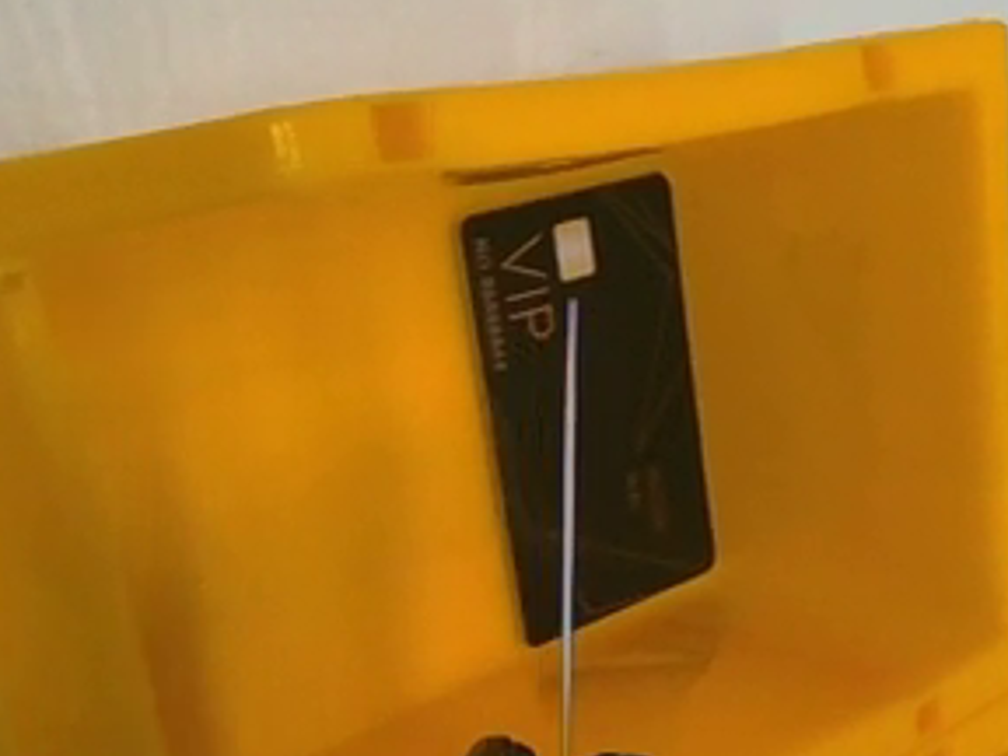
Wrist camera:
> Scanning this image right to left, as in Arabic, would you reach the orange tray seen at (64, 481) after or before the centre?
a: before
b: after
b
> Moving sideways, through which edge could the orange tray seen at (64, 481) leave the frame after the shorter trip: right or left?
a: left
b: right
a
